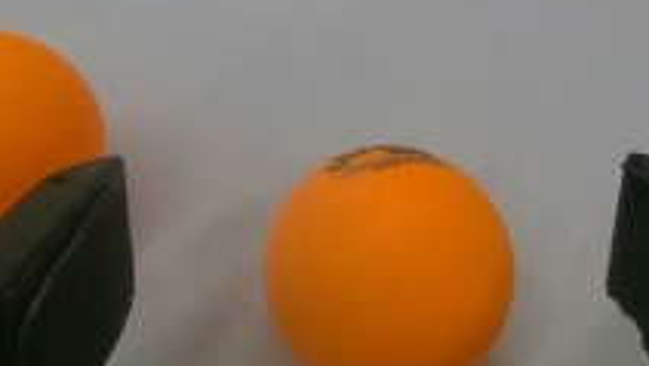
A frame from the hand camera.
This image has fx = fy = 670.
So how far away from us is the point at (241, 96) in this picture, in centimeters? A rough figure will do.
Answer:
16 cm.
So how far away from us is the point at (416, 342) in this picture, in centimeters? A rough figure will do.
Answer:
9 cm.
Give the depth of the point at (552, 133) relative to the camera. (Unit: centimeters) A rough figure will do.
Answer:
16 cm.
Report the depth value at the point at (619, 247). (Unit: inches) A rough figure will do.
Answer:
4 in.
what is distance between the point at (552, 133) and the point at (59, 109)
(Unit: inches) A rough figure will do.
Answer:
4 in.
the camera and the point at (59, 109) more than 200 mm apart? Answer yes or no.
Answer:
No.
